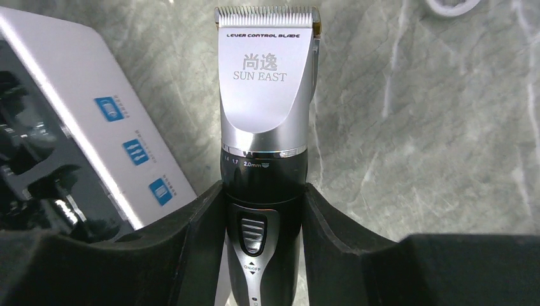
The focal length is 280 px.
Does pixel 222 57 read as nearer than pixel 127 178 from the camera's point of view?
Yes

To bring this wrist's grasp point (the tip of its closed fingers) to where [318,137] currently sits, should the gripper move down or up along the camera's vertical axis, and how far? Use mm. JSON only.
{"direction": "up", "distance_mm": 28}

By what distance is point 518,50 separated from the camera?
0.491 feet

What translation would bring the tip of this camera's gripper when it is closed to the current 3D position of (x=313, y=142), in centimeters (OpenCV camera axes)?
(3.1, -2.5, 3.5)

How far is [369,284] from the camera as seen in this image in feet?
0.17

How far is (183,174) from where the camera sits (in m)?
0.21

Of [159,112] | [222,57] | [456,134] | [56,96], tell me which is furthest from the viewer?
[159,112]

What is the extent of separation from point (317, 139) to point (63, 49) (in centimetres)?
15.8

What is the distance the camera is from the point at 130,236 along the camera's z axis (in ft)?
0.25

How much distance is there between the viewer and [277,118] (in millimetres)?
112

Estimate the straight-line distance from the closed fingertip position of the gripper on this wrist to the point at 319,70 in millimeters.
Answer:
80

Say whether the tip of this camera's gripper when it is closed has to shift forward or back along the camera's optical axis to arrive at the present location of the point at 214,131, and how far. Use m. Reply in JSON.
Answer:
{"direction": "forward", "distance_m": 0.045}

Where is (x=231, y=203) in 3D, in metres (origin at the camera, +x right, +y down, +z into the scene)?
(-0.020, 0.024, 0.128)

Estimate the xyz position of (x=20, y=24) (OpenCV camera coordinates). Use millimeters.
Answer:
(-127, -63, 136)

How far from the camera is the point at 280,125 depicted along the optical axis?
0.11 meters

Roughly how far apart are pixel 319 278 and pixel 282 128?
0.187 ft

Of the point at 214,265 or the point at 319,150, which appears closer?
the point at 214,265

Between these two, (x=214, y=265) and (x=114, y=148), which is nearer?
(x=214, y=265)

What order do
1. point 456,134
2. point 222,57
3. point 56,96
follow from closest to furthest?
point 222,57, point 56,96, point 456,134

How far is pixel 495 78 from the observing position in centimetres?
15.5

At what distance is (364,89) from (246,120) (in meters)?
0.09

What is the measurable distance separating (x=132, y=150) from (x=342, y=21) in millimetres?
147

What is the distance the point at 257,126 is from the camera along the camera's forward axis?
0.11m

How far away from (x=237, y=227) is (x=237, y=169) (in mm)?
28

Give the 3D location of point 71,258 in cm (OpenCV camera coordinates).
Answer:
(-3.0, 1.6, 4.0)

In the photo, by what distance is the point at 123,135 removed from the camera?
0.17 meters

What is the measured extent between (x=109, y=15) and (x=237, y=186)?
156 mm
